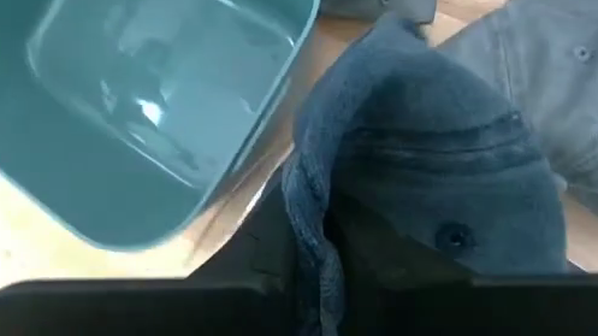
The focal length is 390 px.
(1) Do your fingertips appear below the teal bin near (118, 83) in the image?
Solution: yes
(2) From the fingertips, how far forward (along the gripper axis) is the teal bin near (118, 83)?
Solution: 221 millimetres
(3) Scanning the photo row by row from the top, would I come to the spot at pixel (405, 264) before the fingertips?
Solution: no
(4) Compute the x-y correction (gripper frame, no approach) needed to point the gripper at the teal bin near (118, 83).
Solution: left by 133 millimetres; down by 25 millimetres
